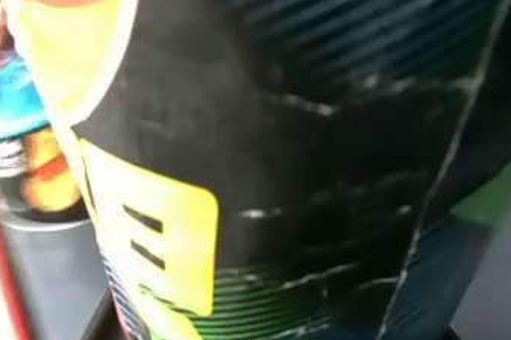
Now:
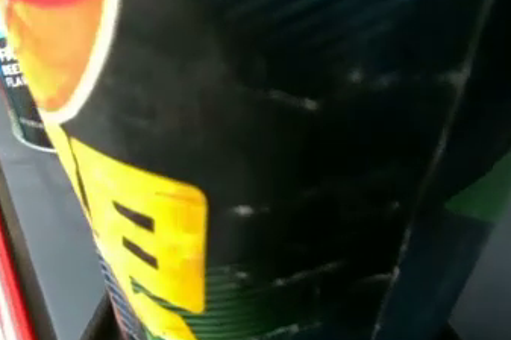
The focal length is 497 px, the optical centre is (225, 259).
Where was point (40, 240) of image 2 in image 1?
[44, 297]
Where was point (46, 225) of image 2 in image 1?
[49, 282]
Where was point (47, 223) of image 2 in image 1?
[51, 280]
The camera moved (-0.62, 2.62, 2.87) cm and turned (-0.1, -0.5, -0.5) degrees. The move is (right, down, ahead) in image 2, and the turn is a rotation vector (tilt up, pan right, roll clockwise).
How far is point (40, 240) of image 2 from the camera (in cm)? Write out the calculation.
Match in image 1: (44, 297)
Lens distortion: small
Without the rotation = (44, 297) rotated by (0.1, 0.5, 0.5) degrees = (49, 294)
Parallax in y = 294 − 240 = 54 px
Pixels from centre = 294 − 259 = 35 px
Depth = (focal length × move down − pixels from centre × move ahead) / parallax = (497 × 2.62 − 35 × 2.87) / 54 = (1302.14 − 100.45) / 54 = 1201.69 / 54 = 22.3 cm
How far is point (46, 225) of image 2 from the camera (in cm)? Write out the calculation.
Match in image 1: (49, 282)
Lens distortion: small
Without the rotation = (49, 282) rotated by (0.1, 0.5, 0.5) degrees = (54, 280)
Parallax in y = 280 − 225 = 55 px
Pixels from centre = 280 − 259 = 21 px
Depth = (focal length × move down − pixels from centre × move ahead) / parallax = (497 × 2.62 − 21 × 2.87) / 55 = (1302.14 − 60.27) / 55 = 1241.87 / 55 = 22.6 cm
